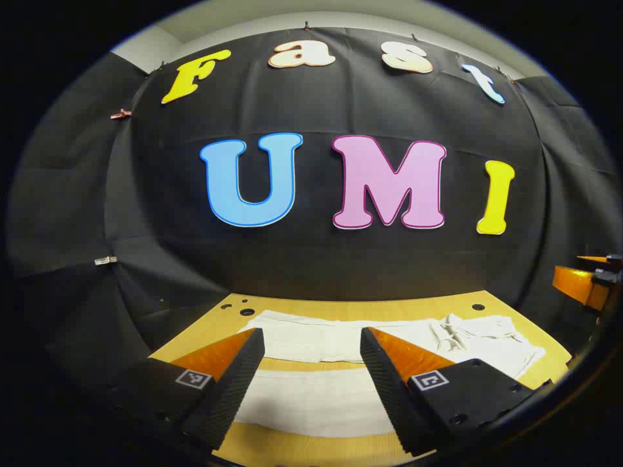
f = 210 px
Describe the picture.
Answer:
A fisheye view shows a two-fingered gripper with orange and black parts facing a light wooden table with white cloth on it, in front of a black backdrop with colorful letters reading "Fast UMI".
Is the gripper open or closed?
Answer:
The gripper is open, with a gap between its two fingers.
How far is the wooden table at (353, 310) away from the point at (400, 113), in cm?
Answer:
approx. 73.3 cm
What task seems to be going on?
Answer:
The gripper seems to be about to handle or fold the white cloth on the table.
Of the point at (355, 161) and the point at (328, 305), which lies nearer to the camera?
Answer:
the point at (355, 161)
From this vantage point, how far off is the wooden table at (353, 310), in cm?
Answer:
approx. 66.2 cm
